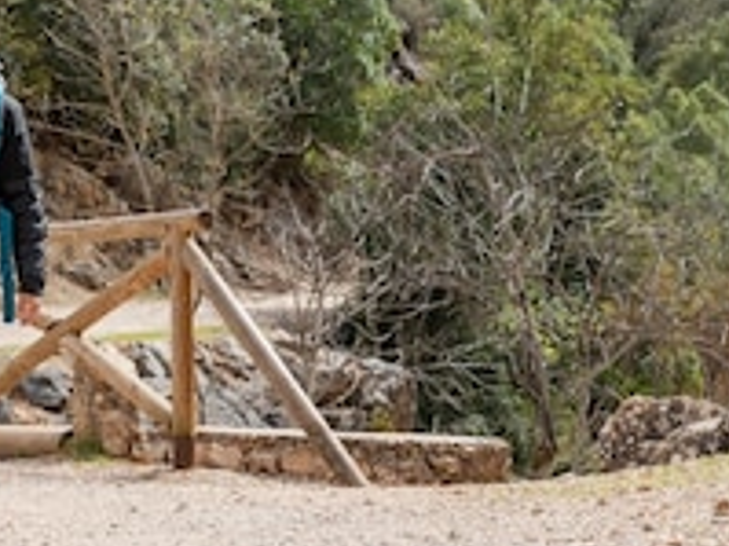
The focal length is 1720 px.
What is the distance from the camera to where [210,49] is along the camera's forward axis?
2465 cm

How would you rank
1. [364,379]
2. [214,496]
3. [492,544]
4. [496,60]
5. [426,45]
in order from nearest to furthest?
1. [492,544]
2. [214,496]
3. [364,379]
4. [496,60]
5. [426,45]

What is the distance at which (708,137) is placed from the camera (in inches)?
1242

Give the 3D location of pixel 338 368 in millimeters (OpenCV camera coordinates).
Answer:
(-283, 1010, 18418)

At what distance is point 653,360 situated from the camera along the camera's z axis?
21.9 meters

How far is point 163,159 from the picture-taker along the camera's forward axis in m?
26.3

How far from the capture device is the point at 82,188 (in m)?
27.1

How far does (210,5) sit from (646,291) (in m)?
9.47

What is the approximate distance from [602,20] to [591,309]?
52.3ft

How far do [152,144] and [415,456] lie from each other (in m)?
19.1

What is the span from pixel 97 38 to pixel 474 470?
57.7 feet

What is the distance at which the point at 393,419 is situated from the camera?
61.0 ft

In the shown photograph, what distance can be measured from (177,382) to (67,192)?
1947cm

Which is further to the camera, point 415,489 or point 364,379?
point 364,379

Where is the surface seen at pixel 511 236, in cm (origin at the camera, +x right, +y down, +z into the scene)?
(165, -42, 2002)

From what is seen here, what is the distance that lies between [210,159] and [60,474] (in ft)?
56.1

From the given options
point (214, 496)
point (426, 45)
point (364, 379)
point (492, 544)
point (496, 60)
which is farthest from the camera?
point (426, 45)

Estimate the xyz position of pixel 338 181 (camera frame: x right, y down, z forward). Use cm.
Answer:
(-42, -146, 2764)

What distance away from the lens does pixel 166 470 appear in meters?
8.06

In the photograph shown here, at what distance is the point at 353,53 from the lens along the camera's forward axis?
29.7 metres

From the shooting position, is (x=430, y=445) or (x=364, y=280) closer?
(x=430, y=445)

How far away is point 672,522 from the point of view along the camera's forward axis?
18.4 ft
